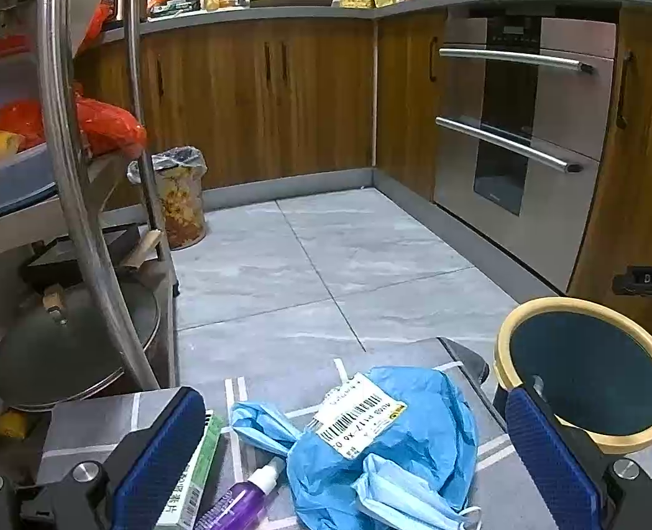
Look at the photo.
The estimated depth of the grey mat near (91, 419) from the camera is 0.36 m.
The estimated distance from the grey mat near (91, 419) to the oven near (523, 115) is 0.98 m.
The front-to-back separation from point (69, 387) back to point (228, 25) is 0.77 m.
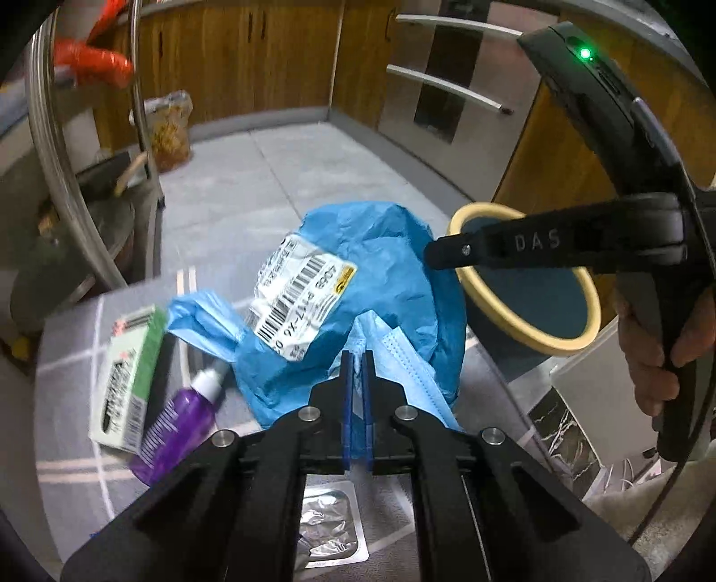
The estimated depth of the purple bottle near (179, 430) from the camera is 0.15 m.
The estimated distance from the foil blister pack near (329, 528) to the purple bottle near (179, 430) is 0.13 m.
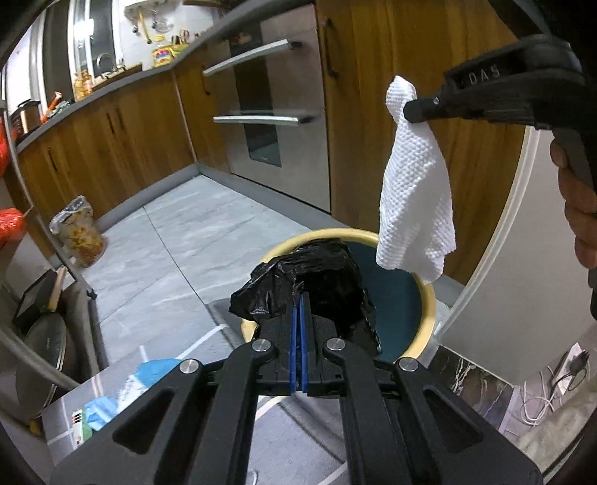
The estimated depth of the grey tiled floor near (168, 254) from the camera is 0.81 m.
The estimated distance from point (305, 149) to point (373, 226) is 0.28 m.
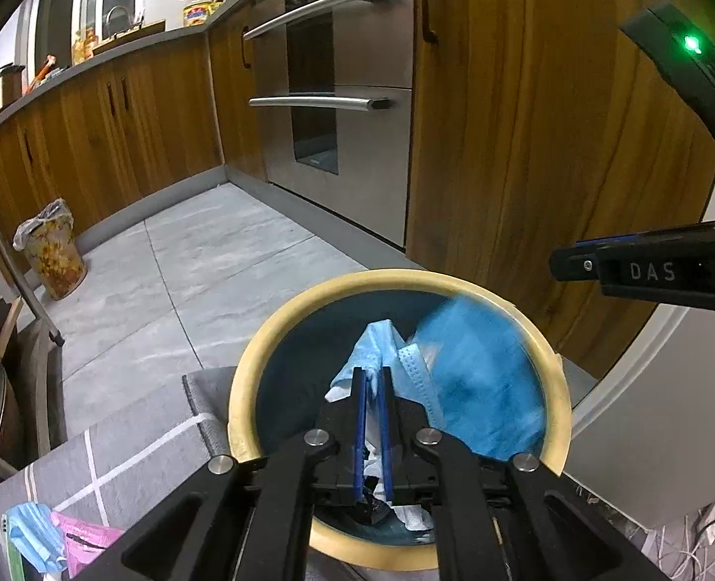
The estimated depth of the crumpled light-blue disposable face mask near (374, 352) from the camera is 0.13 m.
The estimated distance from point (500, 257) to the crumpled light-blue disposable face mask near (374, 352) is 0.38 m.
